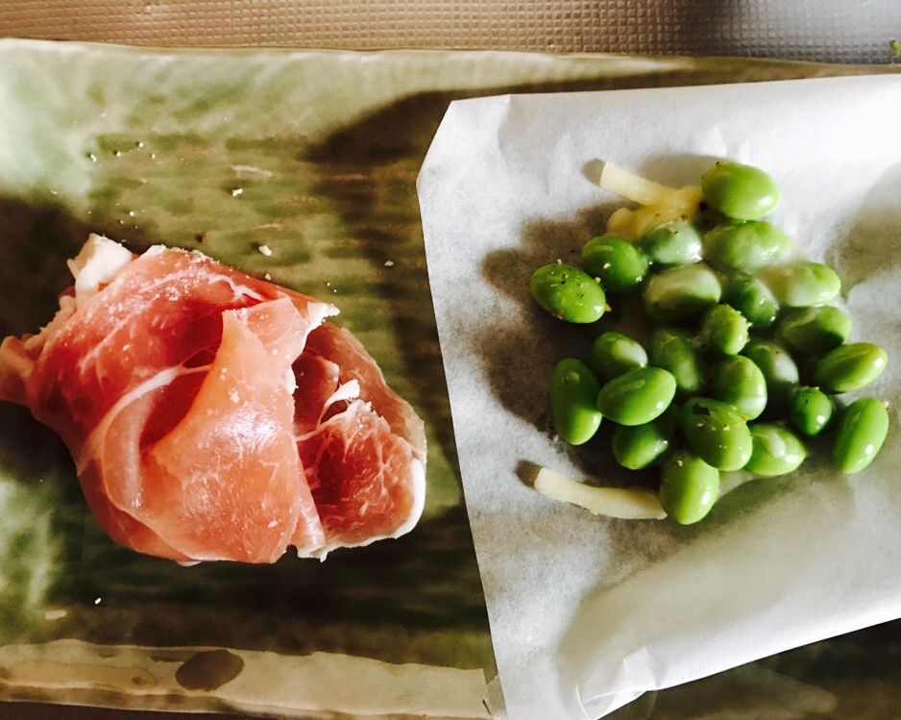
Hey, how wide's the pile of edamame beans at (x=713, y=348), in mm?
Close to 55 mm.
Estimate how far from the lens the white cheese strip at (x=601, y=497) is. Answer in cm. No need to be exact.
The depth is 15 cm.
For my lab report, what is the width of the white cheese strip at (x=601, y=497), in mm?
4 mm, roughly.
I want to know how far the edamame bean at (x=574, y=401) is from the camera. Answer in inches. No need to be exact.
6 in.
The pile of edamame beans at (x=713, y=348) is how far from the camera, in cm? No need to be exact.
Roughly 14 cm.
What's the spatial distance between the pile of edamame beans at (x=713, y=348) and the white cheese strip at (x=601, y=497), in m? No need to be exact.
I get 0.03 m.
